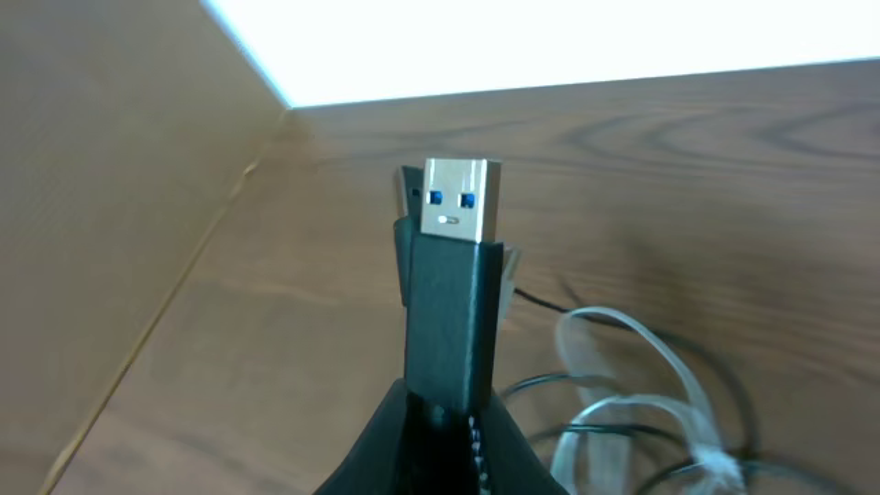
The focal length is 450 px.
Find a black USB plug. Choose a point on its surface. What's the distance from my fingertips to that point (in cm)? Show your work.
Where the fingertips would meet: pixel (438, 406), depth: about 9.5 cm
Black USB plug: pixel (457, 255), depth: about 8.4 cm
Forward = object depth - fingertip depth = 8.4 - 9.5 = -1.1 cm
Right of the fingertips: about 0.4 cm
Down from the fingertips: about -3.2 cm
Distance = sqrt(forward^2 + right^2 + down^2) = sqrt((-1.1)^2 + 0.4^2 + (-3.2)^2) = 3.4 cm
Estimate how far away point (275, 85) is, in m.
0.78
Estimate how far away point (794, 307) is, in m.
0.36
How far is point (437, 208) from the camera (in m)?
0.09
